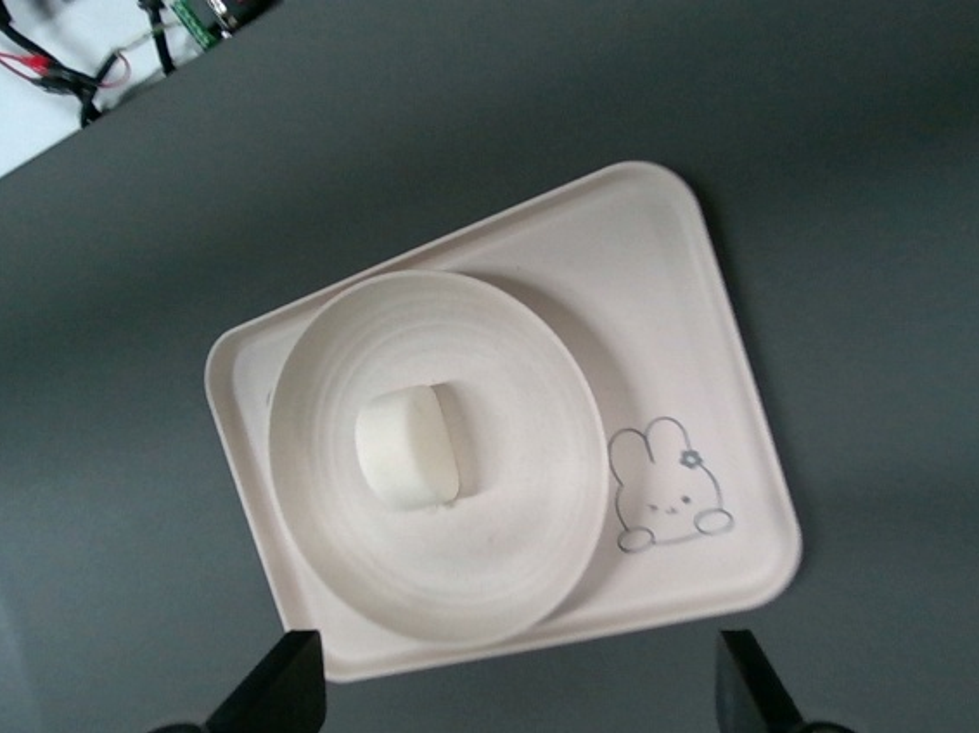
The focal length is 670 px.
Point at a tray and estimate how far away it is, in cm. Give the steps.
Pixel: (609, 258)
Endpoints: (434, 242), (562, 642)
Apparent span = √((562 − 434)² + (642 − 242)²) = 420 px
Physical span ≈ 22.2 cm
Distance = focal length × physical span ÷ apparent span = 670 × 22.2 ÷ 420 = 35.4 cm
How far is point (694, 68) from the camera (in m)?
0.30
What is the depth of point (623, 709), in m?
0.35
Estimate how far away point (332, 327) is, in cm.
37.3
